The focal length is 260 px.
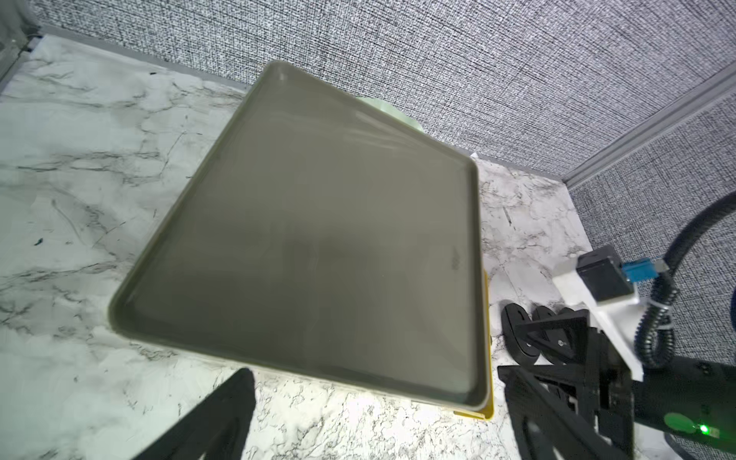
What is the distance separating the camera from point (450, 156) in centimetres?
23.7

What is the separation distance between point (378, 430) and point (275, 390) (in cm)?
13.4

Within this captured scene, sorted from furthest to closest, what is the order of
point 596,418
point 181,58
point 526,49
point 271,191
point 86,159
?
point 526,49 > point 181,58 > point 86,159 > point 596,418 > point 271,191

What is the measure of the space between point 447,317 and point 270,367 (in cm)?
11.2

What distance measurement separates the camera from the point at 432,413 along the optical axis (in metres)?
0.348

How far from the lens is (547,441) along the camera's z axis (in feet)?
0.204

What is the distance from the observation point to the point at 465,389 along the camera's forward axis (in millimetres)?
159

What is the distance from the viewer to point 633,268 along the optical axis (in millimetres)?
204

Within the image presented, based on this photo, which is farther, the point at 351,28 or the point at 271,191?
the point at 351,28

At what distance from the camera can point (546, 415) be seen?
0.068 m

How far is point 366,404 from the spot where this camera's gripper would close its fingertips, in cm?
27.2

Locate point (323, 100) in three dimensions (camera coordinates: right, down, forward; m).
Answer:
(-0.040, -0.099, 0.206)

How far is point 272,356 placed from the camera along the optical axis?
0.130 metres

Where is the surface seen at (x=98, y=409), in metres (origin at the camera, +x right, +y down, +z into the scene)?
(-0.251, 0.151, 0.233)

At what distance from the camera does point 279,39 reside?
0.421 metres

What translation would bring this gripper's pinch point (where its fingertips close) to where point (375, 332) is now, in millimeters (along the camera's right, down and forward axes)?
(1, 6, 58)

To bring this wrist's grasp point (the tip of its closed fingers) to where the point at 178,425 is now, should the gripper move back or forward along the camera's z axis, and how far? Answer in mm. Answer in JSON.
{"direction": "back", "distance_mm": 29}

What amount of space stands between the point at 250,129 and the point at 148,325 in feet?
0.391

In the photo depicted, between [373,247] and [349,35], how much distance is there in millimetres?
410

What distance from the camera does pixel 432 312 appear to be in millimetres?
171

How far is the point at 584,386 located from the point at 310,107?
0.991 feet

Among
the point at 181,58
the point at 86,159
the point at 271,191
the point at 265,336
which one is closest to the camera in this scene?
the point at 265,336

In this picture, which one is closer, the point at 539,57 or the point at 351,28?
the point at 351,28

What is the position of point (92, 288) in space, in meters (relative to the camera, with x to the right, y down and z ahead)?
(-0.290, 0.053, 0.264)

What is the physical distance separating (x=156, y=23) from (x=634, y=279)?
644 millimetres

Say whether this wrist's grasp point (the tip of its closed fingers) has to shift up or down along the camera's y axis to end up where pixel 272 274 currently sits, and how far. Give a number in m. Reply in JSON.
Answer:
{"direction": "up", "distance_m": 0.028}
